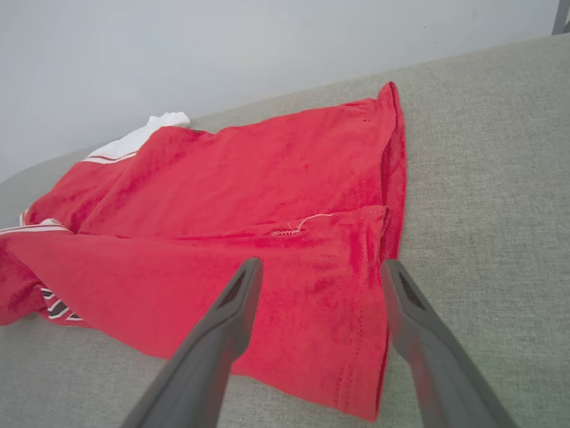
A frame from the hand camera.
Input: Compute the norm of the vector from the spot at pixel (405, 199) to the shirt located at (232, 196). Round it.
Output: 14 cm.
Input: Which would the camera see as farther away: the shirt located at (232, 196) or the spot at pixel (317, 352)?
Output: The shirt located at (232, 196).
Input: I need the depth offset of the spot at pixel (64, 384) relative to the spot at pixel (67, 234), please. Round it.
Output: -5 cm.
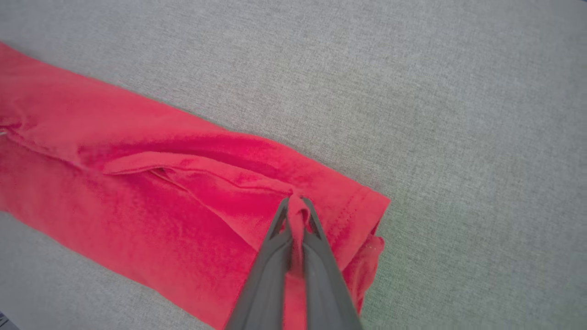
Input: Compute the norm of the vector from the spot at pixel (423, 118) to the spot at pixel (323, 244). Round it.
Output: 14 cm.
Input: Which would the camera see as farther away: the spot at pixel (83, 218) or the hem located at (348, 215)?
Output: The spot at pixel (83, 218).
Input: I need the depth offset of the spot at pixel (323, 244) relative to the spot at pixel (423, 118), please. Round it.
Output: -9 cm.
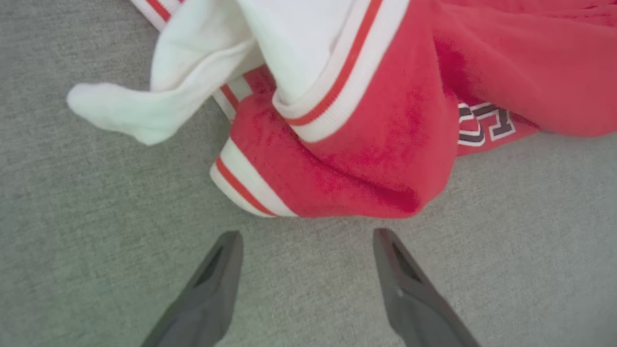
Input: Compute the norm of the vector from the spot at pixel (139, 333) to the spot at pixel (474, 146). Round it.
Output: 20 cm.
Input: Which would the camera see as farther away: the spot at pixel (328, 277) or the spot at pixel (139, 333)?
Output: The spot at pixel (328, 277).
